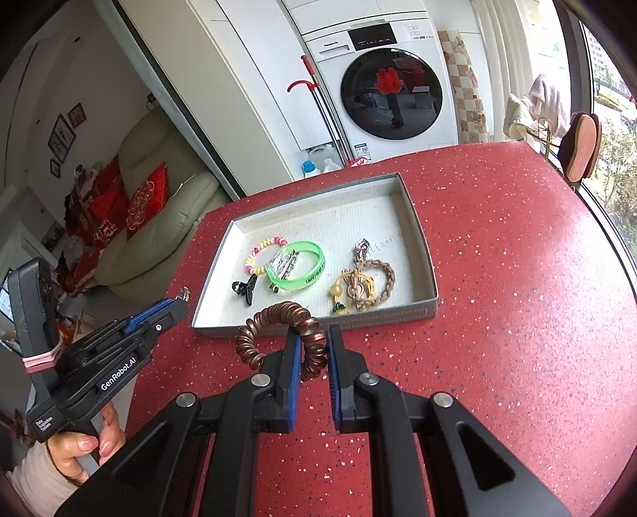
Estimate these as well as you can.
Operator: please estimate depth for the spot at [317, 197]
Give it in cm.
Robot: 36.9 cm
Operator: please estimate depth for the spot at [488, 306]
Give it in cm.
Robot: 19.6 cm
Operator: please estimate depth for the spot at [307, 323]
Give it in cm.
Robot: 11.1 cm
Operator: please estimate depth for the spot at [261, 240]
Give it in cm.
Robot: 40.0 cm
